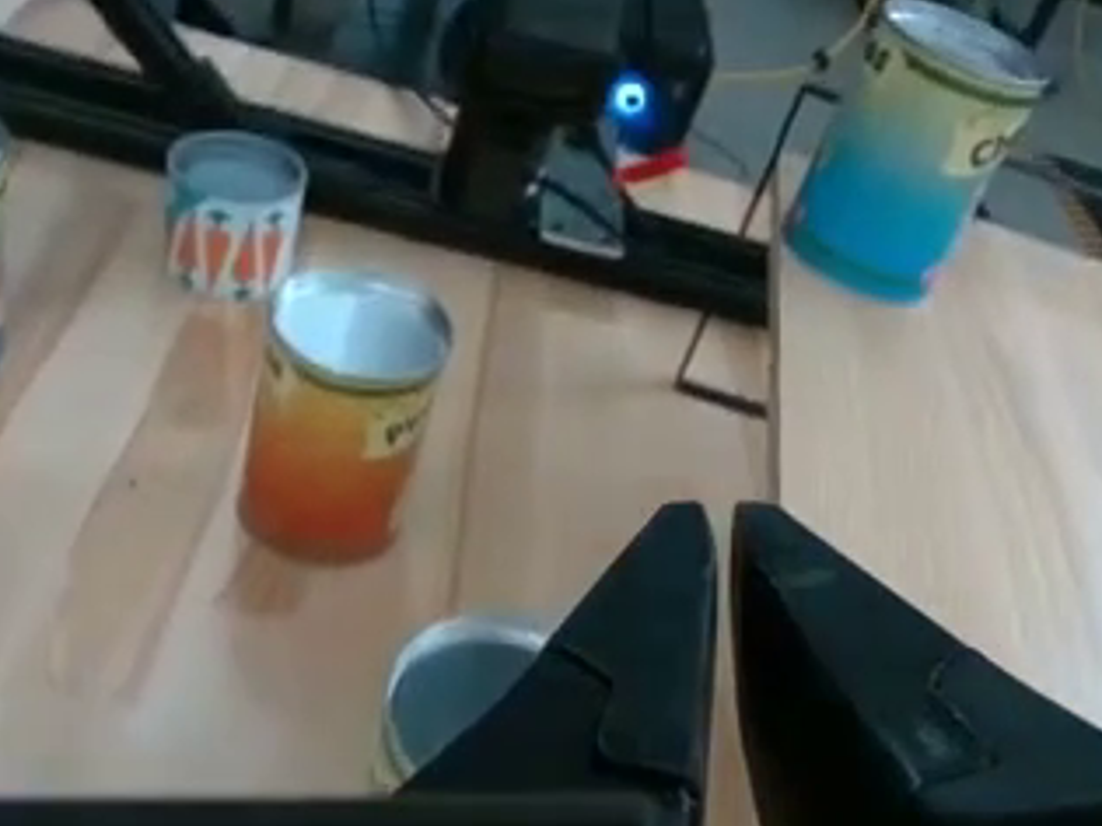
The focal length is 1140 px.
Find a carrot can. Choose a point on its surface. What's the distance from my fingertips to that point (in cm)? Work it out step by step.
Where the fingertips would meet: at (741, 573), depth ~ 10.9 cm
Carrot can: at (355, 323), depth ~ 41.5 cm
Forward = object depth - fingertip depth = 41.5 - 10.9 = 30.6 cm
Right of the fingertips ~ -11.1 cm
Down from the fingertips ~ -3.9 cm
Distance = sqrt(forward**2 + right**2 + down**2) = sqrt(30.6**2 + (-11.1)**2 + (-3.9)**2) = 32.8 cm
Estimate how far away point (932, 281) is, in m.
0.460
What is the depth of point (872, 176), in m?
0.431
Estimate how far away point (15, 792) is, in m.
0.347
